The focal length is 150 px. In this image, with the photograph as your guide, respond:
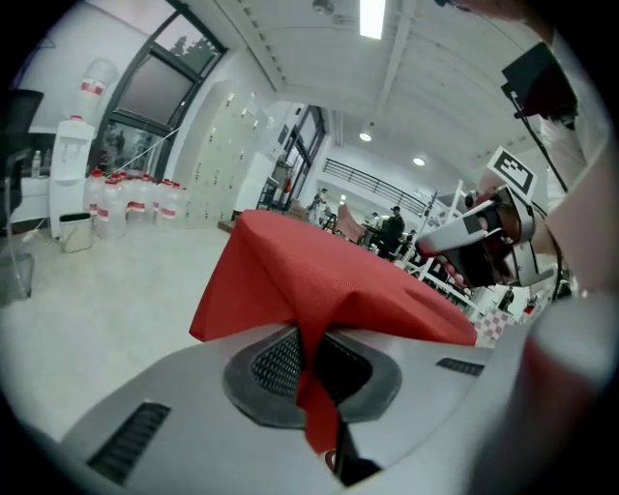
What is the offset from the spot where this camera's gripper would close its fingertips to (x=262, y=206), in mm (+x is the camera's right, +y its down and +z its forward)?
(-1068, -1131, 3401)

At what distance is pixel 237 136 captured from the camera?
57.31 inches

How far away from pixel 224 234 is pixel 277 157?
97.58 inches

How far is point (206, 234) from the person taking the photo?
1.546m

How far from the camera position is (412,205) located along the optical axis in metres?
6.103

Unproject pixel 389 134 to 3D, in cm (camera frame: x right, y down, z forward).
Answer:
(338.6, -461.6, 452.0)

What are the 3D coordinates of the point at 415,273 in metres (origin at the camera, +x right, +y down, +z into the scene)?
(1.582, 0.342, 1.799)

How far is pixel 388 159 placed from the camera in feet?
19.950

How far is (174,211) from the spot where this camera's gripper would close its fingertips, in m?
1.733

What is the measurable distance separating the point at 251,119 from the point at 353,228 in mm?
2536

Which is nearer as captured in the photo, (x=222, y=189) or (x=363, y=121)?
(x=222, y=189)

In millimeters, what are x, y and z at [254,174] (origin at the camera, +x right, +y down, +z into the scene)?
(-797, -1194, 2118)

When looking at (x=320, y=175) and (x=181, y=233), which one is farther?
(x=320, y=175)

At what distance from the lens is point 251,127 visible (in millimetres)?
1559

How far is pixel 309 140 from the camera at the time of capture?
4950 mm

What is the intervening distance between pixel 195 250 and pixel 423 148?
7.515 metres

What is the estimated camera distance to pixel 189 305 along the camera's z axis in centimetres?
66.7

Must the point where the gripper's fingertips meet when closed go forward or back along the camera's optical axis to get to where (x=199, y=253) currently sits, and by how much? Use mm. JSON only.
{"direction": "forward", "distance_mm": 1042}

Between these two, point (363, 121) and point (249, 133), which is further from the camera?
point (363, 121)

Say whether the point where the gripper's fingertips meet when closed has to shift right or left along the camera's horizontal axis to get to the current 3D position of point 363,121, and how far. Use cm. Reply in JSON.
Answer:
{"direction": "right", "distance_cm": 229.4}

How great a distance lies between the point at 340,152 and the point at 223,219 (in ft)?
22.943

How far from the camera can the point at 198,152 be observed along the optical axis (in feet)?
3.741

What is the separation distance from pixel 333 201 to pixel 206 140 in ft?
20.913

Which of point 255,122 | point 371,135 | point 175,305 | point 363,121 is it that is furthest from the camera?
point 371,135

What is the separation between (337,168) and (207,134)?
6.631 metres

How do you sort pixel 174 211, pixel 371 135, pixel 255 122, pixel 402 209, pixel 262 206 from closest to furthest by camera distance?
pixel 174 211
pixel 255 122
pixel 262 206
pixel 371 135
pixel 402 209

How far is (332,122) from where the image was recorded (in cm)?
507.5
